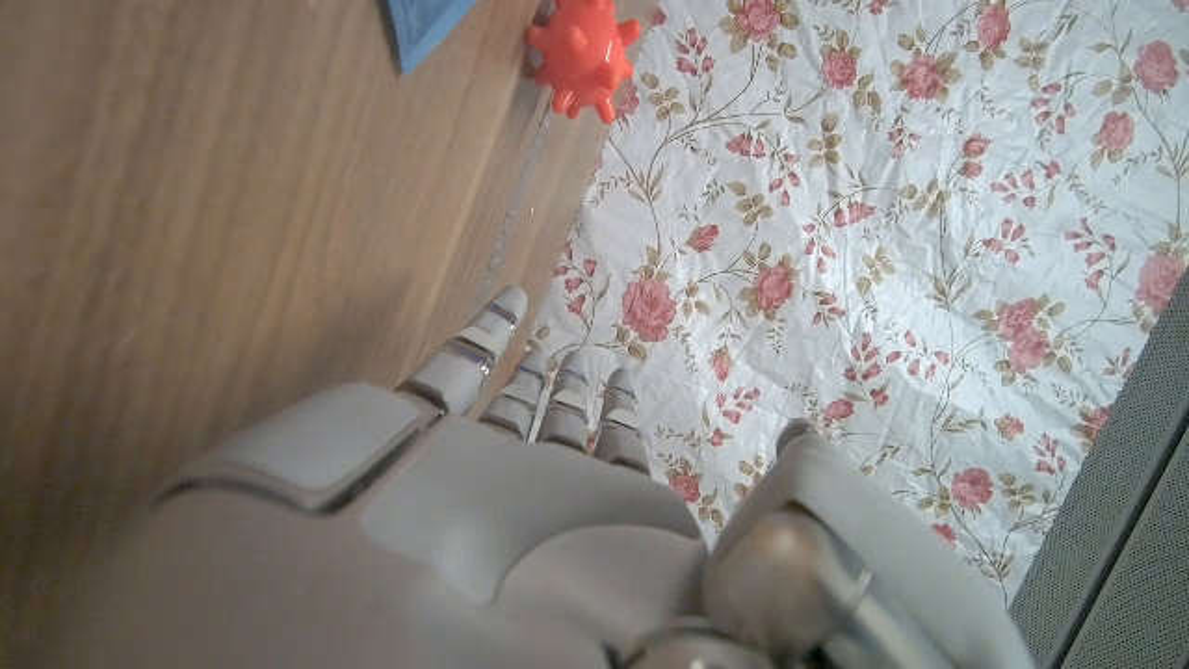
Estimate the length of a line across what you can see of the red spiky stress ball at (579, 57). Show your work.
Real size ≈ 5.6 cm
Edge pixels: (537, 49), (632, 67)
Size in pixels = √((632 - 537)² + (67 - 49)²) = 97 px
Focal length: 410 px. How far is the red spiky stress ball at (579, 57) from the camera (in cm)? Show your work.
Distance from the camera = focal length × real size / size in pixels = 410 × 5.6 / 97 = 23.7 cm
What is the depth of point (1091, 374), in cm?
59.6
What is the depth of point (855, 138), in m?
0.570
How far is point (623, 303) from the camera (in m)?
0.587
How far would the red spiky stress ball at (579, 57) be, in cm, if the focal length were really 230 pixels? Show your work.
Distance from the camera = focal length × real size / size in pixels = 230 × 5.6 / 97 = 13.3 cm
